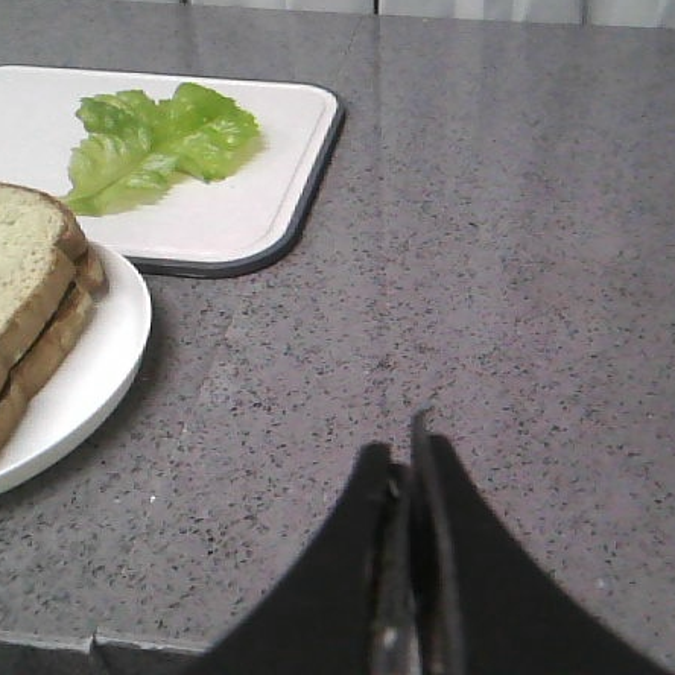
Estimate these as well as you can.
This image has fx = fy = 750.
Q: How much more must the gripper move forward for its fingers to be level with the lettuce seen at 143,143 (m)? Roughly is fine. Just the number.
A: 0.40
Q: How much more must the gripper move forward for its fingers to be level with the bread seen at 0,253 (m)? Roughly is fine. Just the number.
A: 0.23
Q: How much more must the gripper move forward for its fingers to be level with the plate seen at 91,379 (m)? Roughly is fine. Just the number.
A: 0.21
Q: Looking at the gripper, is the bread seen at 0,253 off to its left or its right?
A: left
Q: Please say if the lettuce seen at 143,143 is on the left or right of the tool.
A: left
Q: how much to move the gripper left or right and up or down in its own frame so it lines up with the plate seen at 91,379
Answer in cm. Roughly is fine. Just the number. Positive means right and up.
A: -14, -9
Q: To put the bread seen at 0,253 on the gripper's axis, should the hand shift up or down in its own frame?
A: down
